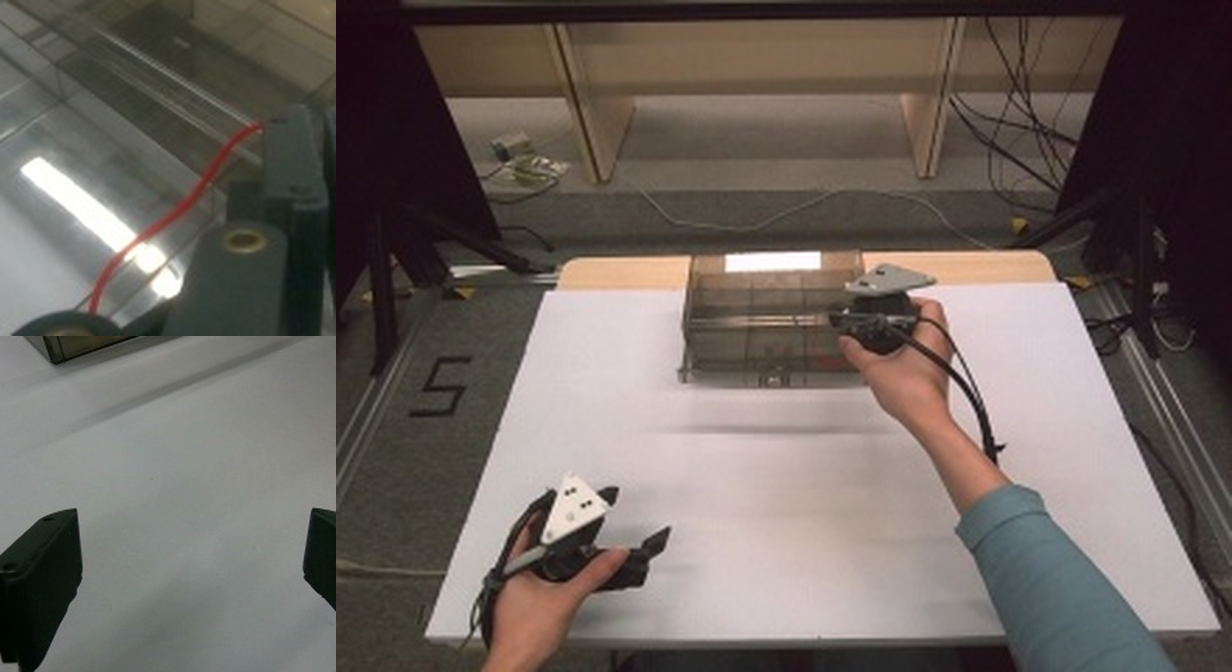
Say the depth of point x=281, y=265. Use cm. -> Around 6.5 centimetres.
Say the depth of point x=110, y=90. Use cm. -> Around 17.6 centimetres.
Say the depth of point x=47, y=161. Use cm. -> Around 28.4 centimetres.
Say the depth of point x=271, y=248. Use cm. -> Around 6.8 centimetres.
Say the depth of point x=294, y=331. Use cm. -> Around 7.8 centimetres.
Say the depth of point x=296, y=141. Use cm. -> Around 8.9 centimetres.
